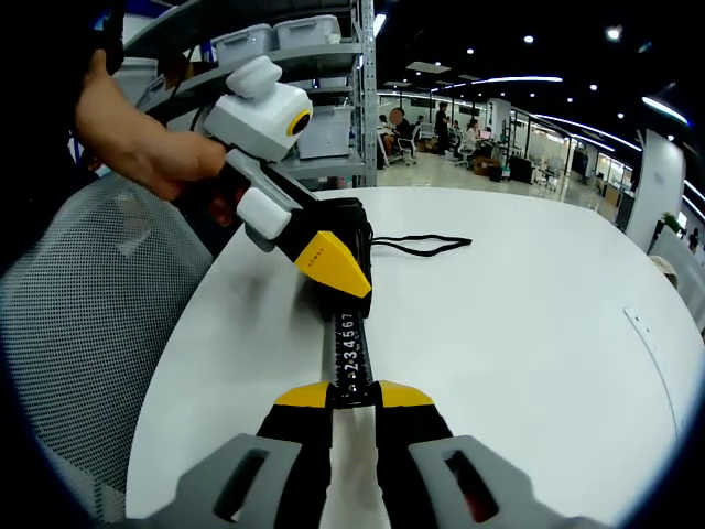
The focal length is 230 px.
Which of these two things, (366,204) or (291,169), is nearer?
(366,204)

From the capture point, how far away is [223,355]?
0.533 ft

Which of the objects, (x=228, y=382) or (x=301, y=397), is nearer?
(x=301, y=397)

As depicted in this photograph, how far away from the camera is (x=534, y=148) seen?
3698mm

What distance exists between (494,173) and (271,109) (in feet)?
15.479

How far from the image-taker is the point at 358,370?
0.404 feet

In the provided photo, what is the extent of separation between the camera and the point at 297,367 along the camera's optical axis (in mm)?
158

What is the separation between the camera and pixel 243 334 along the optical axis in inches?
7.16

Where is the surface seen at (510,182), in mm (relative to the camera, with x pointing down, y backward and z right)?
(-1797, -3622, 3072)

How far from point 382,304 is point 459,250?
0.473 ft

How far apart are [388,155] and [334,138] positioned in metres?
3.372

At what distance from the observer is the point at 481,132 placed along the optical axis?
3805 mm

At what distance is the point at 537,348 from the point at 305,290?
0.230 meters

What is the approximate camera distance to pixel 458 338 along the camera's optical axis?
0.568 feet

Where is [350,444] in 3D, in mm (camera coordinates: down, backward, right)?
(103, -112, -3)

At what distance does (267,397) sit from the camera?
13.7cm

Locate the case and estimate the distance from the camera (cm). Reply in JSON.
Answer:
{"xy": [343, 235], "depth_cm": 17.4}

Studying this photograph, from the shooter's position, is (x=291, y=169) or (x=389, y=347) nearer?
(x=389, y=347)
